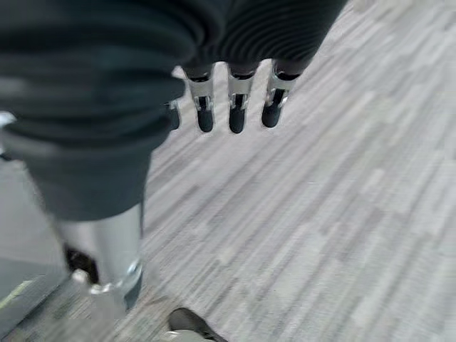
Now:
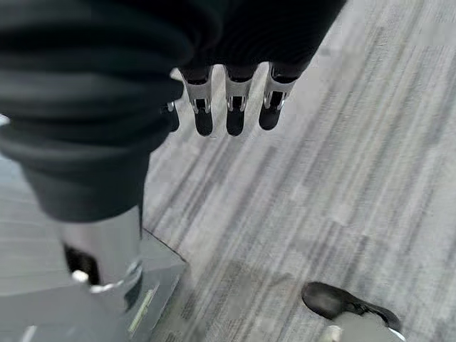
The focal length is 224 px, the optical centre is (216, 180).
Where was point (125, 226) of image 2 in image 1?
on the gripper
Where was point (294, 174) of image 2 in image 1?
[202, 213]
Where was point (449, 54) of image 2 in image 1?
[336, 160]
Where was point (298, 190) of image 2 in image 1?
[201, 227]
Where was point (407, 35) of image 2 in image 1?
[314, 136]
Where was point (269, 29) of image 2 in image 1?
on the gripper
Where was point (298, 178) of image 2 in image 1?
[206, 217]
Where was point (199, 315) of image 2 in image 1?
[71, 318]
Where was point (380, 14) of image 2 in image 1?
[302, 115]
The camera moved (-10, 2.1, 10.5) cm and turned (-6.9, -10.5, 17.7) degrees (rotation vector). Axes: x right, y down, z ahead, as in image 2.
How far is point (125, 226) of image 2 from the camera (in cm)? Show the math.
Match in image 1: it moves with the camera, so can't triangulate
Depth by eye ~ 6.9 cm
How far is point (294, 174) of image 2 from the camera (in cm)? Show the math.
Match in image 1: (202, 213)
Lens distortion: small
Corrected for the turn = (202, 213) rotated by (6.9, 10.5, -17.7) degrees = (249, 183)
Disparity in x = 249 - 294 = -45 px
Pixels from centre = 249 - 216 = 33 px
Depth = (focal length * move right - pixels from centre * move ahead) / disparity = (224 * (-10) - 33 * 10.5) / (-45) = (-2240 - 346.5) / (-45) = -2586.5 / (-45) = 57.5 cm
